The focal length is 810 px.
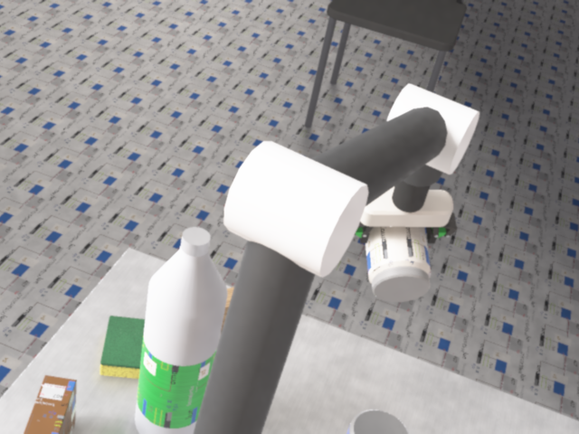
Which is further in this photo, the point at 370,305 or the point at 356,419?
the point at 370,305

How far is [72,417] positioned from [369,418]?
0.360m

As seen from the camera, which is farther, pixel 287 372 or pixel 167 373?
pixel 287 372

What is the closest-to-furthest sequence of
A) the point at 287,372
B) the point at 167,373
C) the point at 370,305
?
1. the point at 167,373
2. the point at 287,372
3. the point at 370,305

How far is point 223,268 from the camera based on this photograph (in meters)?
2.265

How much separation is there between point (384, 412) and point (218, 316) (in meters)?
0.244

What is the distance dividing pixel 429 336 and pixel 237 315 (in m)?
1.647

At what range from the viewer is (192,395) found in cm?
95.1

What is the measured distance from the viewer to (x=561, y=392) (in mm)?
2128

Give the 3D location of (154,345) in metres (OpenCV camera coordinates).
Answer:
(-0.152, 0.145, 0.906)

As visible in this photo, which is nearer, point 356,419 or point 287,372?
point 356,419

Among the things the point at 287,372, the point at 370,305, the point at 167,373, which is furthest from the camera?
the point at 370,305

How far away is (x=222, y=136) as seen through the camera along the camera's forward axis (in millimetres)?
2793

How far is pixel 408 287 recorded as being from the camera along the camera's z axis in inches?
41.02

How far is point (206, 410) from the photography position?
68.2cm

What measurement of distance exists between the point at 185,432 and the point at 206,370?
10.8 centimetres

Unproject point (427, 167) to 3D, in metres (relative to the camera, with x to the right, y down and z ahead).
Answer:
(0.154, -0.055, 0.906)

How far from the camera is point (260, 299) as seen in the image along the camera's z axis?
24.04 inches

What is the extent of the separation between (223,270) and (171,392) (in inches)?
51.94

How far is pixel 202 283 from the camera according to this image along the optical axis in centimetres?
86.1

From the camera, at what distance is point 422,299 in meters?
2.316

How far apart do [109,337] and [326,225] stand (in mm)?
619

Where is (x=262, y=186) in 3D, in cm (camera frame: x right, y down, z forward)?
(-1.9, -2.2, 57.3)
